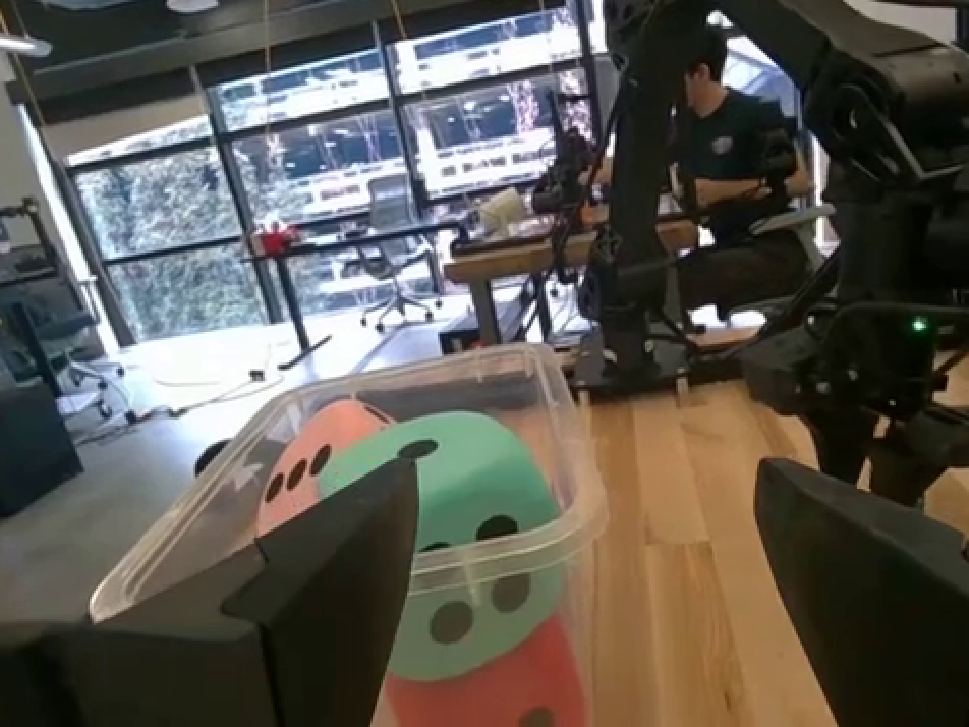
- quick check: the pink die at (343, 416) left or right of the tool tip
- The pink die at (343, 416)? left.
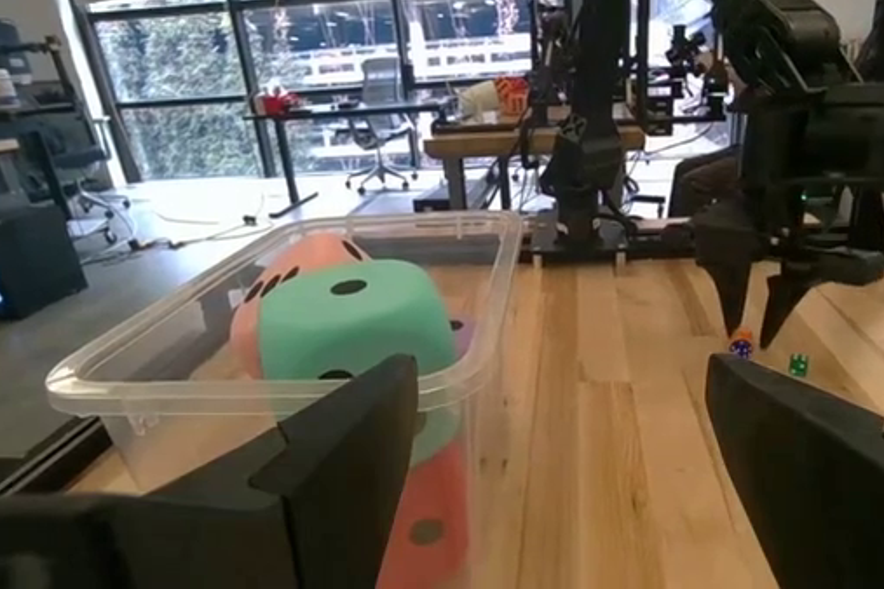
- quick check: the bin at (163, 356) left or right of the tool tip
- The bin at (163, 356)? left.
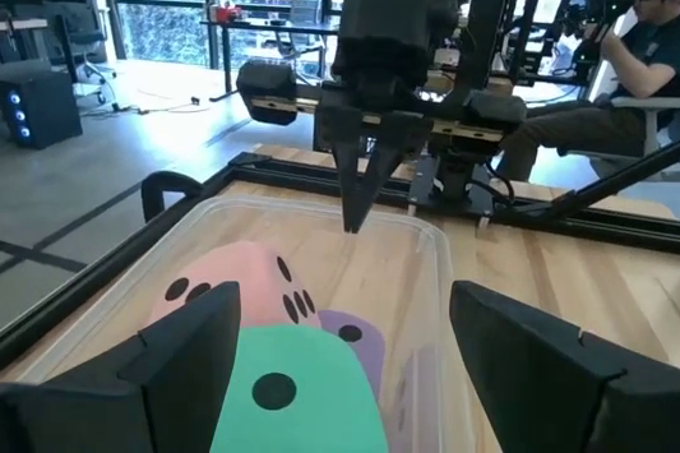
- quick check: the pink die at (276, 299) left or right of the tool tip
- The pink die at (276, 299)? left.
